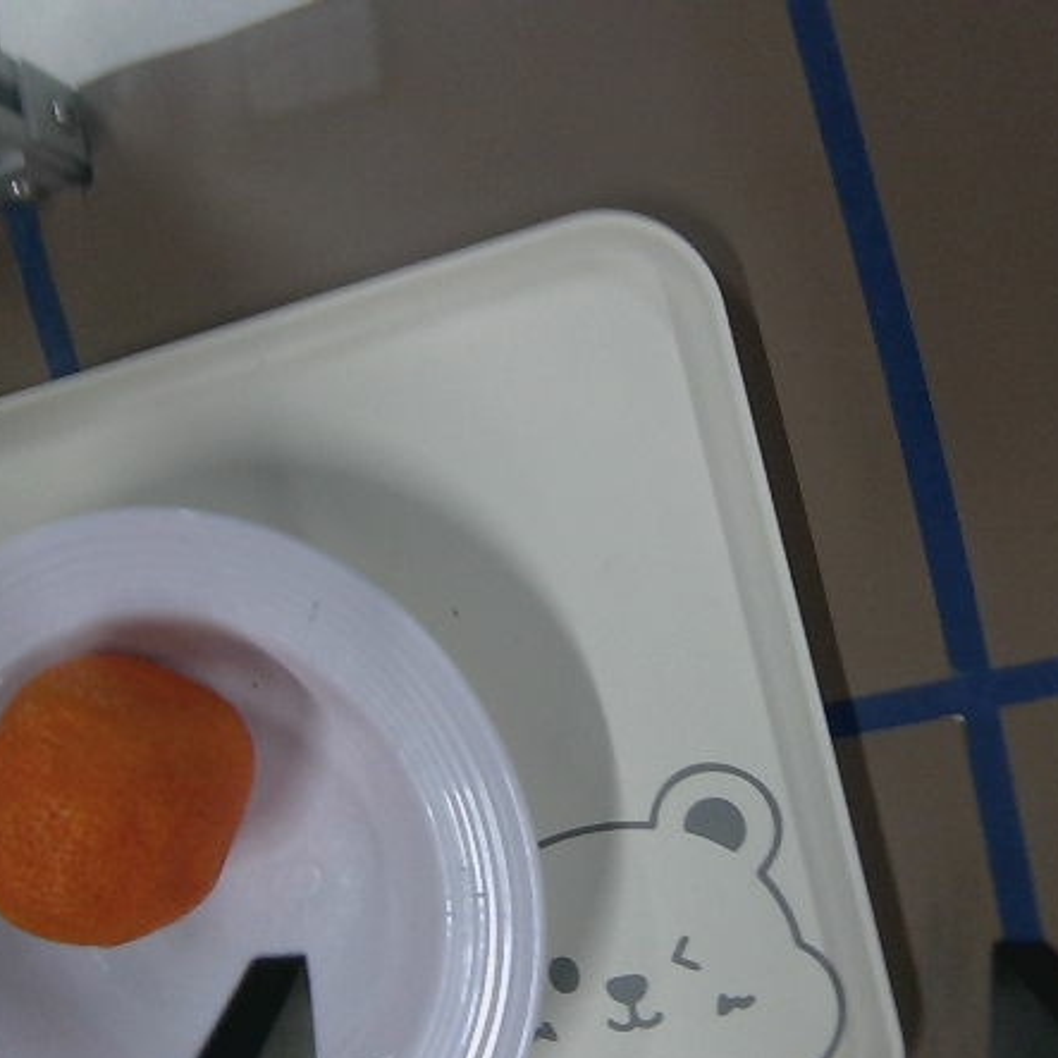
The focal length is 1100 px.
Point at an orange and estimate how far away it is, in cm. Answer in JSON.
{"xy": [103, 801], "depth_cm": 26.5}
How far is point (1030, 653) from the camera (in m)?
0.282
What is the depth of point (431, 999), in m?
0.318
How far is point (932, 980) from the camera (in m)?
0.292
